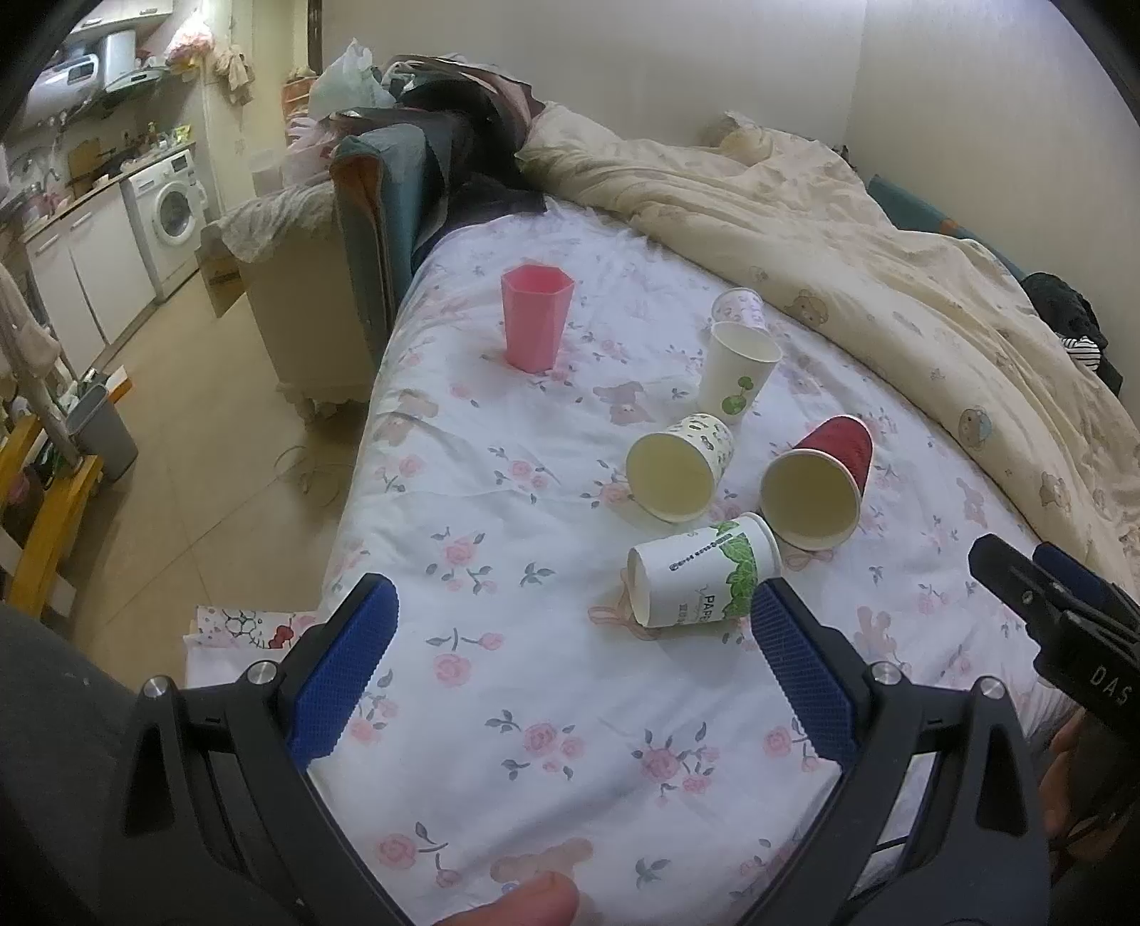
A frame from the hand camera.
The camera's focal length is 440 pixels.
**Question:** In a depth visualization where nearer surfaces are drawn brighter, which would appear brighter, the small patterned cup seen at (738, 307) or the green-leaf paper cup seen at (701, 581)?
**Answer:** the green-leaf paper cup

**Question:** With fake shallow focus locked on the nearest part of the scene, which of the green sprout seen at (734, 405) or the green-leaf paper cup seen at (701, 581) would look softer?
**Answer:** the green sprout

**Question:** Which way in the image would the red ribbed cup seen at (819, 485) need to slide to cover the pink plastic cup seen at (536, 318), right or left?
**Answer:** left

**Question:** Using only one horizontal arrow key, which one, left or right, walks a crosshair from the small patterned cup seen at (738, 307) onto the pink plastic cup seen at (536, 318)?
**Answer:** left

